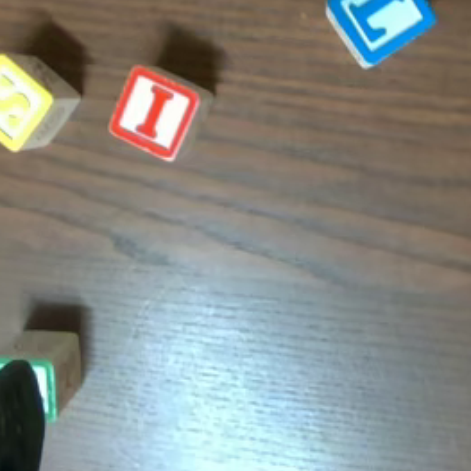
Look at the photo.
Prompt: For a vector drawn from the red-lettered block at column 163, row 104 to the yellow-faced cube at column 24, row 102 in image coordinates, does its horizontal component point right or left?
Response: Left.

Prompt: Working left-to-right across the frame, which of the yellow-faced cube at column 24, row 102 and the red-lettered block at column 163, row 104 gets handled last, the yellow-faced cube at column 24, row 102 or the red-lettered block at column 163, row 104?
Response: The red-lettered block.

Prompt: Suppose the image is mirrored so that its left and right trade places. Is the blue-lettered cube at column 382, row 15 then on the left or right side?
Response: Left.

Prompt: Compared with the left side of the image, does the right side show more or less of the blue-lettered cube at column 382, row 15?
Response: More.

